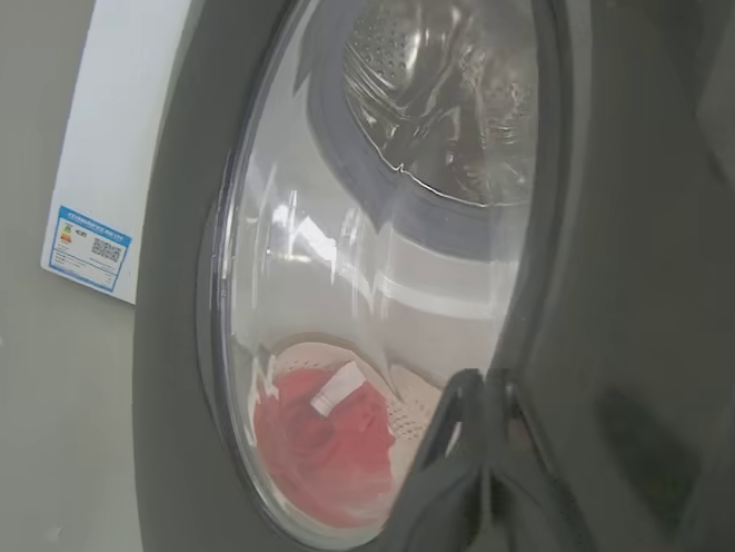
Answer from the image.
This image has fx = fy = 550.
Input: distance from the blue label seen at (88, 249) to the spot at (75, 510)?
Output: 0.28 metres
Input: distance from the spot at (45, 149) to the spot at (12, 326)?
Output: 0.27 metres
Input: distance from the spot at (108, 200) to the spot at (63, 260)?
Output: 0.14 metres
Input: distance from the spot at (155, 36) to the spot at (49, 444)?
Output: 0.43 metres
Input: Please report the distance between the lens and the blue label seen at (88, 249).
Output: 0.68 metres
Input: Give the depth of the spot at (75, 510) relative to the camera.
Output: 0.61 metres
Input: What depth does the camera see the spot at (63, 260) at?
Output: 0.70 metres
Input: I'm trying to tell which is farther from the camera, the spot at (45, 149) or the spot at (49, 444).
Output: the spot at (45, 149)
